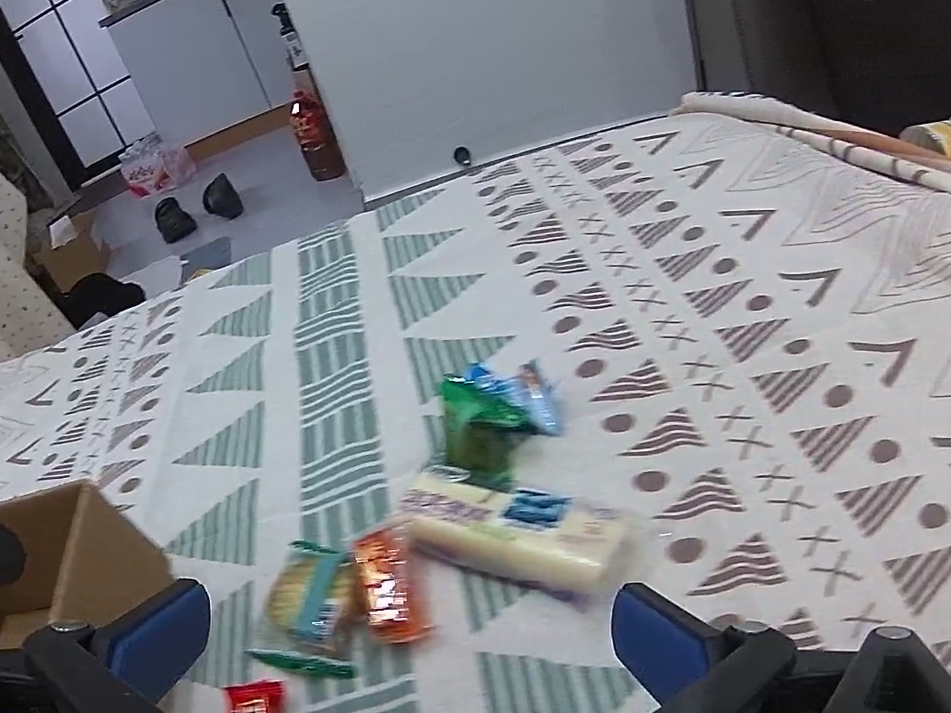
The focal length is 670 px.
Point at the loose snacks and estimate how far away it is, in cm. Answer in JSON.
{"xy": [382, 589], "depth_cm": 29.3}
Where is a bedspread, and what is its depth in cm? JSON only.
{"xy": [791, 340], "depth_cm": 34.3}
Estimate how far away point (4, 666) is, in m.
0.076
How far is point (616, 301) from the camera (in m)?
0.426
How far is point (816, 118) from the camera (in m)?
0.460
